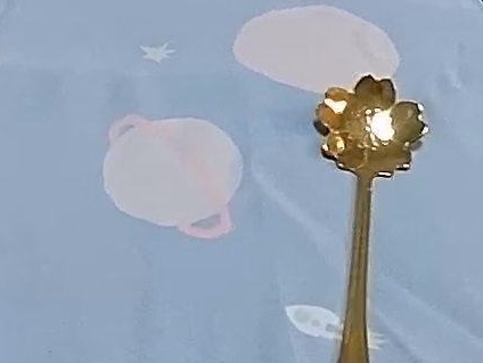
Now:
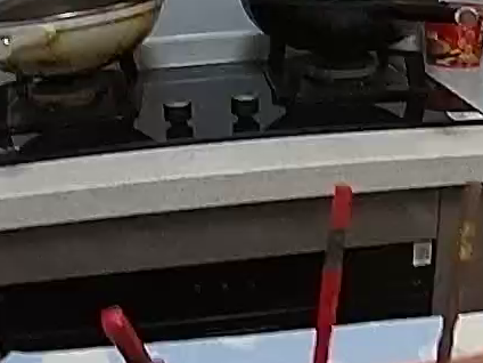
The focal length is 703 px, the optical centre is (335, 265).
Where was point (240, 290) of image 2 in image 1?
out of view
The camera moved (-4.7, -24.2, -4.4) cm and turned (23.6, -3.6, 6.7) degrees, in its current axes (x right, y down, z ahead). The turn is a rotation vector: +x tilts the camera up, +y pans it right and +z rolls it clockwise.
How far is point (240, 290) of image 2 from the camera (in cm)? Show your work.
Match in image 1: out of view, so can't triangulate
Depth ≈ 89.5 cm
